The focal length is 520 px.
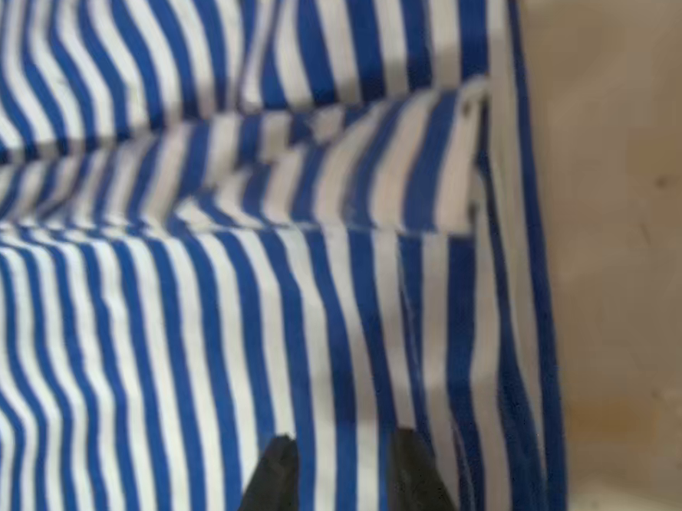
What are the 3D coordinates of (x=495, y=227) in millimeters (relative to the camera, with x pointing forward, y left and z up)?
(89, -27, 5)

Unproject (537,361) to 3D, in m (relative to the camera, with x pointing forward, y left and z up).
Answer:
(0.096, -0.035, -0.017)

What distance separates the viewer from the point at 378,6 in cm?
8.5

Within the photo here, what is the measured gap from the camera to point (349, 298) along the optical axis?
104 millimetres

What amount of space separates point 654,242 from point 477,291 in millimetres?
30

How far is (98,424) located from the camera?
0.14m

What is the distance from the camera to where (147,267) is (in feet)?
0.39

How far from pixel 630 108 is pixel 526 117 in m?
0.02

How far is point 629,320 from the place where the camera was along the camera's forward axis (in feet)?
0.31

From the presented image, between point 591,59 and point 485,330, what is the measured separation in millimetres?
47

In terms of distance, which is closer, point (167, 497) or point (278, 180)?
point (278, 180)

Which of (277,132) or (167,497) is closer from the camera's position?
(277,132)

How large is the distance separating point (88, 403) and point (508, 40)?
0.13 m

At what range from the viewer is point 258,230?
0.10m

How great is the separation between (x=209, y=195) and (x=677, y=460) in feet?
0.32

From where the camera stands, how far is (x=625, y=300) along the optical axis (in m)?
0.09

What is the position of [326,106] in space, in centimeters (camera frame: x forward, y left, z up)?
(9.3, 0.3, 2.6)

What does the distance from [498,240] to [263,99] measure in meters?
0.05

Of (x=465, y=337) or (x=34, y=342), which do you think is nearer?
(x=465, y=337)

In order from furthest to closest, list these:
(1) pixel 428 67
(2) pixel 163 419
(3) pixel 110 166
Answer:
(2) pixel 163 419 → (3) pixel 110 166 → (1) pixel 428 67

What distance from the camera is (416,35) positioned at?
85 mm

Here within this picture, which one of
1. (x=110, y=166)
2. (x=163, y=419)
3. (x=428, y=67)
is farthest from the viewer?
(x=163, y=419)

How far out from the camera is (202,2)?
93mm
